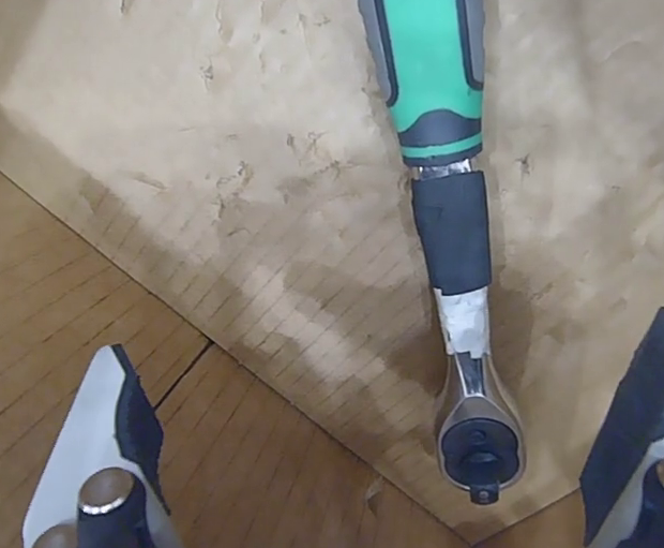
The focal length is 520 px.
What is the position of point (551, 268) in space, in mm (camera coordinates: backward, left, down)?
(-162, -71, -1)

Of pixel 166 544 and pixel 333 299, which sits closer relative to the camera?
pixel 166 544

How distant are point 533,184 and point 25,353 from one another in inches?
6.15

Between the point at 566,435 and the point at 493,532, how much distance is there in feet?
0.206

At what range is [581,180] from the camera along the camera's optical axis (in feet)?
0.484

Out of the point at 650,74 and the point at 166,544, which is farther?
the point at 650,74

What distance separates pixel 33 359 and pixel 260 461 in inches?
2.98

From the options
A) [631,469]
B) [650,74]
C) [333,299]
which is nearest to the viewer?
[631,469]

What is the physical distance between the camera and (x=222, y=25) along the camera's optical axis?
0.493 ft

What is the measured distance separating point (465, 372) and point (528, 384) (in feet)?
0.140

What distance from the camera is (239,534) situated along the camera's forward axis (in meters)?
0.159

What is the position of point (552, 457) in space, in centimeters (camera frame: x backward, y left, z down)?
(-19.8, -8.9, 7.6)

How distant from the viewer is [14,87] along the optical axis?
0.172 metres

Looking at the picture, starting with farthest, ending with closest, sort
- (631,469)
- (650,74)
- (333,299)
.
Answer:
(333,299)
(650,74)
(631,469)

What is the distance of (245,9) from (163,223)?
7.4cm

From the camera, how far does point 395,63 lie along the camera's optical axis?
124mm

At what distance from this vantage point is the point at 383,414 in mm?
201

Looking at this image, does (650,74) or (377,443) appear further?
(377,443)

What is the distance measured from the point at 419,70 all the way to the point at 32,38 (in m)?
0.118

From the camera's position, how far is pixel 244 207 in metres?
0.174

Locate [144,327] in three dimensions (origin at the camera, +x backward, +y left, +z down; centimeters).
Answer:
(-18.9, 6.4, 2.0)

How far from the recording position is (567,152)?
5.70 inches

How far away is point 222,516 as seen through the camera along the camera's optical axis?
6.27 inches
